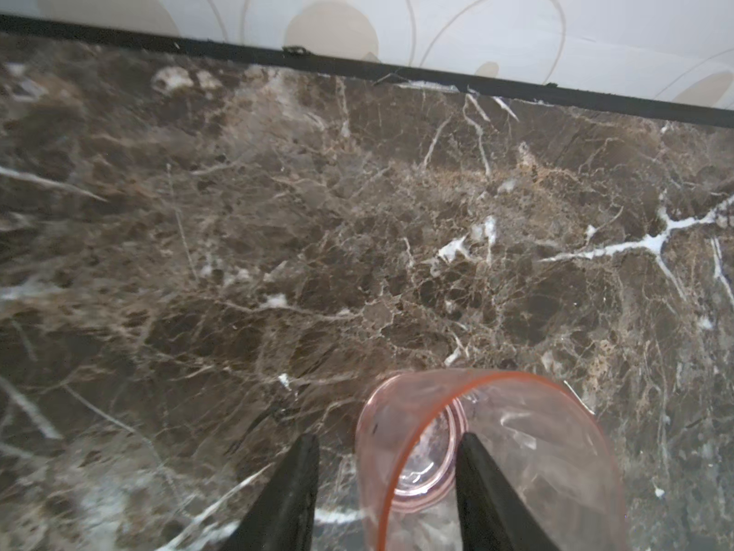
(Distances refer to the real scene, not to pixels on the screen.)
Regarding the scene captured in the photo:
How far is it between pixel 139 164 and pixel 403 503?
188 mm

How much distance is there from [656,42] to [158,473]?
0.38 metres

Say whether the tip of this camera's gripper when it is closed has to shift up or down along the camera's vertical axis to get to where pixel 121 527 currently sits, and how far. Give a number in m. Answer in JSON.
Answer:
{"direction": "down", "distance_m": 0.038}

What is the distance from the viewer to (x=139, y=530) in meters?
0.12

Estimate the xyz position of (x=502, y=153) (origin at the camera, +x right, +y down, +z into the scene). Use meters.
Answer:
(0.085, -0.071, 0.189)

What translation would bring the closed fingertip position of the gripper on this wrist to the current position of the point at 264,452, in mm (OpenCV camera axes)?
(-49, 20, 43)

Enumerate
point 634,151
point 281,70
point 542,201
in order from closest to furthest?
1. point 281,70
2. point 542,201
3. point 634,151

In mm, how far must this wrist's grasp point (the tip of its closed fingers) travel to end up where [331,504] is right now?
67

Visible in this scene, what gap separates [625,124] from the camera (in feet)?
0.71

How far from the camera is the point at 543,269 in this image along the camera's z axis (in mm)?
182

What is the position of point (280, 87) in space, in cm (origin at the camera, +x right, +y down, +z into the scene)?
(-4.4, -9.1, 16.4)

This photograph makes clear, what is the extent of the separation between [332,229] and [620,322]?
19.1 cm

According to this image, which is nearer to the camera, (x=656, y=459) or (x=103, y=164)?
(x=103, y=164)

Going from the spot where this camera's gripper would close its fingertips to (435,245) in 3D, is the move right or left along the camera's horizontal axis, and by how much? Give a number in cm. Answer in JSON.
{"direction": "right", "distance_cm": 3.2}

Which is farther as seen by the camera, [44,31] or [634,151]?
[634,151]

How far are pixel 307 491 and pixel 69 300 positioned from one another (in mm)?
122

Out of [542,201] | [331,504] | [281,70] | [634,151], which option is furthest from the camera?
[634,151]

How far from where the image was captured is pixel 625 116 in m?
0.22

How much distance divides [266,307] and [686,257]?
0.29 meters

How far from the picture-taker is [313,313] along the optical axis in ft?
0.49

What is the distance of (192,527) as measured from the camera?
128 millimetres

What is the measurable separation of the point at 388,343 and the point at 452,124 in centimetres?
12.7

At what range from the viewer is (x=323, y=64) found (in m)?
0.18

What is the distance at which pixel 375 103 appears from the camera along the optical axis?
17.4cm

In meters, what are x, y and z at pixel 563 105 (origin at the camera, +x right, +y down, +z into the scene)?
(0.139, -0.112, 0.208)

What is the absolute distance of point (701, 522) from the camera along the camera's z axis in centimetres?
18.0

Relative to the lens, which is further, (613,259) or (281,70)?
(613,259)
